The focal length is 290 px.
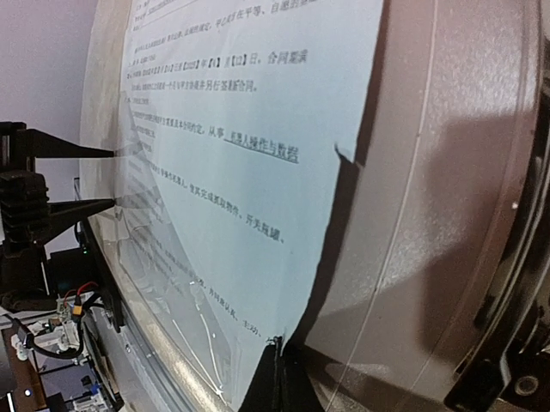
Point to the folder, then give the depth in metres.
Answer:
[185, 262], 0.139 metres

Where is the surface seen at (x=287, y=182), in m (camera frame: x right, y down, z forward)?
(0.003, -0.006, 0.084)

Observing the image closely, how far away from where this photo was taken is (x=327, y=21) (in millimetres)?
67

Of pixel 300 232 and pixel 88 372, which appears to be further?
pixel 88 372

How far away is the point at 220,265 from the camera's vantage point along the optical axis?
11.6cm

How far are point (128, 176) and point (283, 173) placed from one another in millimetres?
155

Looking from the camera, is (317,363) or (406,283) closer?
(406,283)

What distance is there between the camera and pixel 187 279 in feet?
0.459

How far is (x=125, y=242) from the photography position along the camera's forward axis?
221 millimetres

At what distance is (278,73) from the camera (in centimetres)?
8.1

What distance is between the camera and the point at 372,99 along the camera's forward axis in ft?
0.206

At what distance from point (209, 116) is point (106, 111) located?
0.190 metres

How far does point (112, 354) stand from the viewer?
0.444 meters

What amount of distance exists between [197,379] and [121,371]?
38.8cm

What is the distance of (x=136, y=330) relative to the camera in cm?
25.0

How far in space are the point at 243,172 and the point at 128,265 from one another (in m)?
0.183

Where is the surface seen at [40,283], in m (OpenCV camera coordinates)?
(-0.274, 0.092, 0.256)
